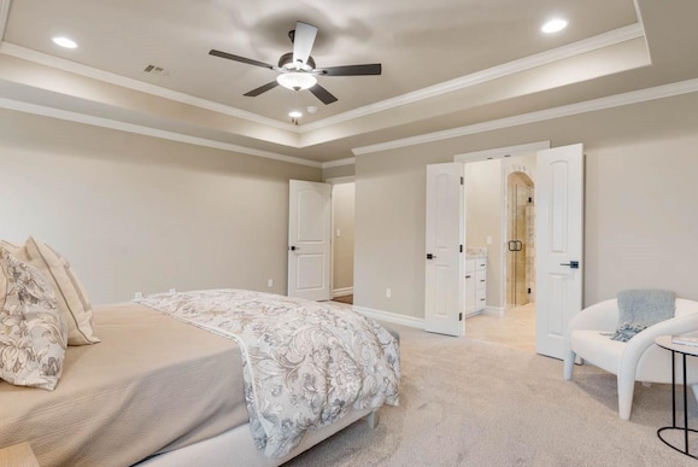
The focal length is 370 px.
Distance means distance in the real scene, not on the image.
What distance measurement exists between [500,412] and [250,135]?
419cm

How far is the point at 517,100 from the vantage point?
11.9 feet

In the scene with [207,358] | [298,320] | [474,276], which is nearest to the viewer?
[207,358]

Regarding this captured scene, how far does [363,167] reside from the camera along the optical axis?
5.62m

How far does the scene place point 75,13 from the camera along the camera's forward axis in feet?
8.66

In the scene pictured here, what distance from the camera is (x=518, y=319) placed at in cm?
567

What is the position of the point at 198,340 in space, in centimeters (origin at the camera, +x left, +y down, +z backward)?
(70, 50, -171)

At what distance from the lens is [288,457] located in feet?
5.92

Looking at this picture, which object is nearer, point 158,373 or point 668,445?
point 158,373

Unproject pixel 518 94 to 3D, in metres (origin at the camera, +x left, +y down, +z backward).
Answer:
(-1.57, -1.29, -3.51)

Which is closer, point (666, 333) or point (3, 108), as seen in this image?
point (666, 333)

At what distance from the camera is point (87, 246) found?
4.06 m

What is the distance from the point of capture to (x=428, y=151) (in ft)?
16.2

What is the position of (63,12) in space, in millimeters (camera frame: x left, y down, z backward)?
(2079, -1605, -2621)

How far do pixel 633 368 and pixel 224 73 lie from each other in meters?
4.08

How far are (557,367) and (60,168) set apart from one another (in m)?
5.39

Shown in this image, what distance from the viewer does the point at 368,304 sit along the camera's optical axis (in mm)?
5517

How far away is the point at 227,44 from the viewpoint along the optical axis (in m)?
3.07

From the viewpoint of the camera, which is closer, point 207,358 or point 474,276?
point 207,358

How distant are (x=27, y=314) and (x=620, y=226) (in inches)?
170

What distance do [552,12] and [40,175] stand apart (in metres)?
4.89

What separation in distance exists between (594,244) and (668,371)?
4.59 feet

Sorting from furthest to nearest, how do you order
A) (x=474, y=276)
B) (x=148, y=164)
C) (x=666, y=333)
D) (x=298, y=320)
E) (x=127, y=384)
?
(x=474, y=276), (x=148, y=164), (x=666, y=333), (x=298, y=320), (x=127, y=384)
